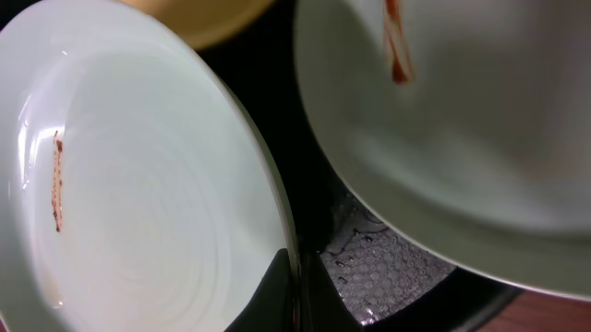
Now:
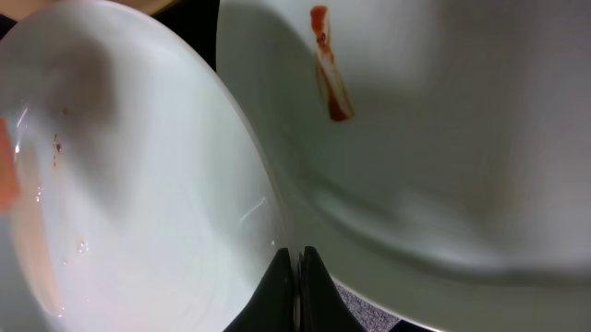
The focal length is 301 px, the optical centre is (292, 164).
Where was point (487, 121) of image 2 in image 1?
[538, 87]
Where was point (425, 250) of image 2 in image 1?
[471, 210]
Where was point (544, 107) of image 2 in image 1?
out of view
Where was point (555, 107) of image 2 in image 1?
out of view
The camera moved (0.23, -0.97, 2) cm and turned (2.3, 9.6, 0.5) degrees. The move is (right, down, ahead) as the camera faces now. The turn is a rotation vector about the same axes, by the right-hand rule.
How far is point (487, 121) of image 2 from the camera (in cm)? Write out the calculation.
Same point in image 1: (538, 87)
Lens distortion: small
With the camera's turn undone = (538, 87) rotated by (-2.3, -9.6, -0.5) degrees = (461, 106)
Disparity in x = 461 - 487 = -26 px
Pixels from centre = 461 - 292 = 169 px
Depth = (focal length · move right - pixels from centre · move ahead) / disparity = (301 · 0.23 - 169 · 2) / (-26) = (69.23 - 338) / (-26) = -268.77 / (-26) = 10.3 cm
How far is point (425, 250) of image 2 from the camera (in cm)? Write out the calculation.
Same point in image 1: (471, 210)
Lens distortion: small
With the camera's turn undone = (471, 210) rotated by (-2.3, -9.6, -0.5) degrees = (410, 217)
Disparity in y = 217 - 250 = -33 px
Pixels from centre = 217 - 164 = 53 px
Depth = (focal length · move down - pixels from centre · move ahead) / disparity = (301 · (-0.97) - 53 · 2) / (-33) = (-291.97 - 106) / (-33) = -397.97 / (-33) = 12.1 cm
